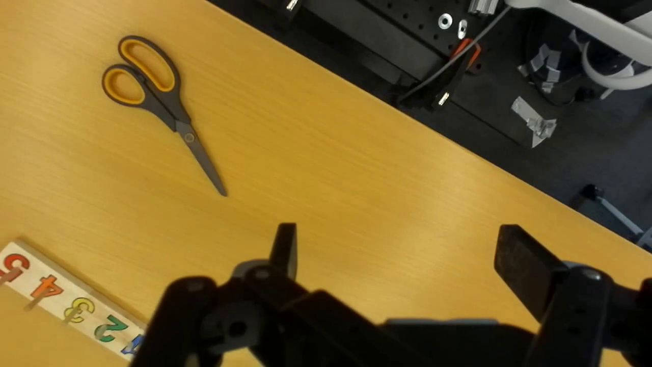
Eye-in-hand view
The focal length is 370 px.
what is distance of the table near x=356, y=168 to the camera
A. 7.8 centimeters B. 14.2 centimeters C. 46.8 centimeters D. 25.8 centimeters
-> C
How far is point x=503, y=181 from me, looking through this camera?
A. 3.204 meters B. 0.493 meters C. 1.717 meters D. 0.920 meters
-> B
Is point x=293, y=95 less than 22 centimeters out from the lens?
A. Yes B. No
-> B
